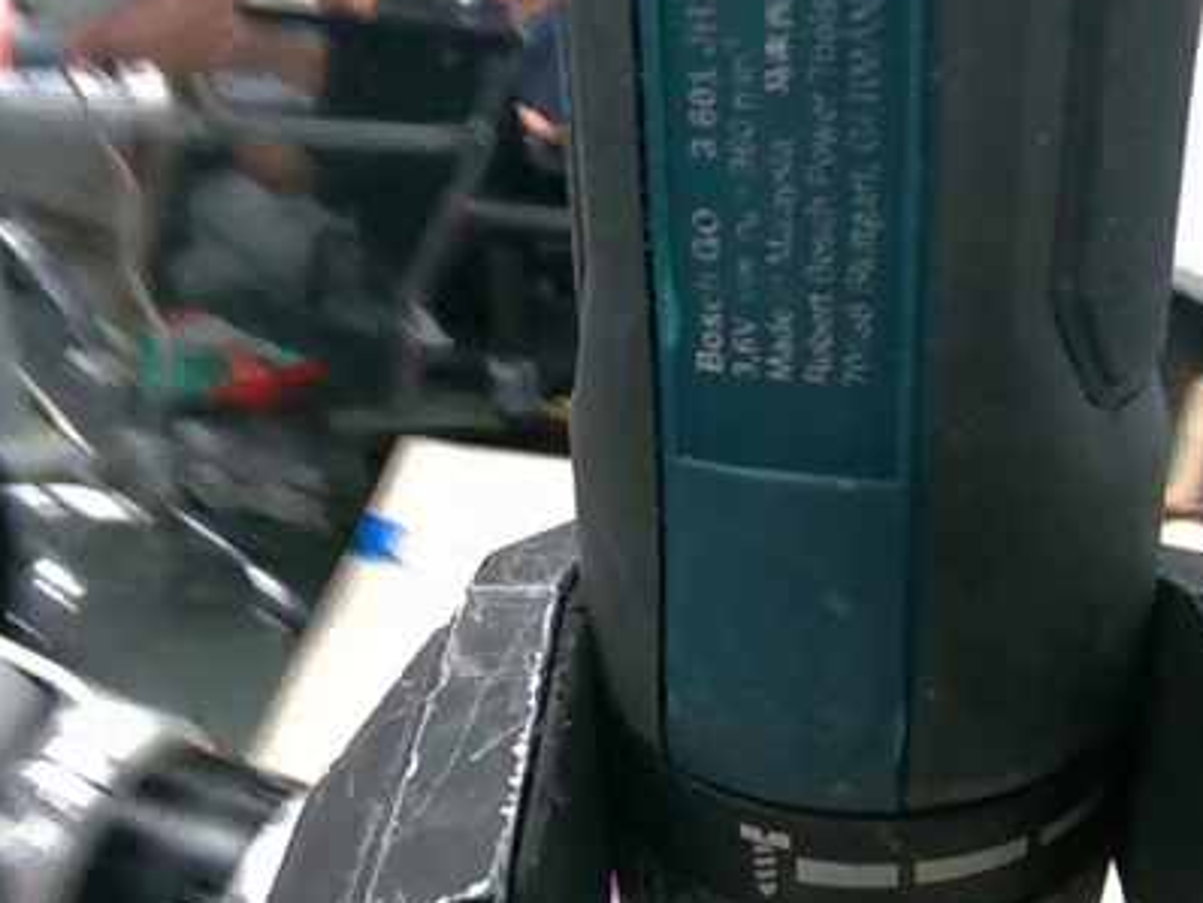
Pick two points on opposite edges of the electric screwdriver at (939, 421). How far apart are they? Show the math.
Real size ~ 3.4 cm
Edges: (575, 421), (1165, 421)
Size in the image = 1165 - 575 = 590 px
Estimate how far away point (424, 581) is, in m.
0.563
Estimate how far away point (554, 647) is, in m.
0.073
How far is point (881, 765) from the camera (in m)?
0.068
